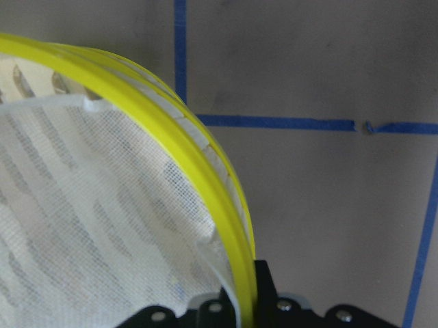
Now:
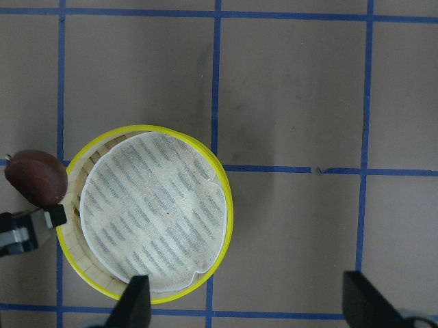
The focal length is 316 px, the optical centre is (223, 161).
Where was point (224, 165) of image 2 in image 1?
[201, 116]
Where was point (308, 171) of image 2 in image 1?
[351, 127]
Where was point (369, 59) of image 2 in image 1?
out of view
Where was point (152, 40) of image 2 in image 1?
out of view
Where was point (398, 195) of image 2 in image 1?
out of view
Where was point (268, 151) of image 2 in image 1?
[280, 90]
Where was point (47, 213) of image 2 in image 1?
on the gripper
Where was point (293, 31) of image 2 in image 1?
out of view
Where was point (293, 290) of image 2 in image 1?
hidden
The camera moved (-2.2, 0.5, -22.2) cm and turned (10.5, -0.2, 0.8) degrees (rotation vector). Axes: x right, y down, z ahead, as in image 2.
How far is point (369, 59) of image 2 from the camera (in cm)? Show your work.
In image 1: out of view, so can't triangulate
Depth ≈ 49.5 cm
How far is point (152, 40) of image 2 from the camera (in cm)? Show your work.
In image 1: out of view, so can't triangulate
Depth ≈ 49.4 cm
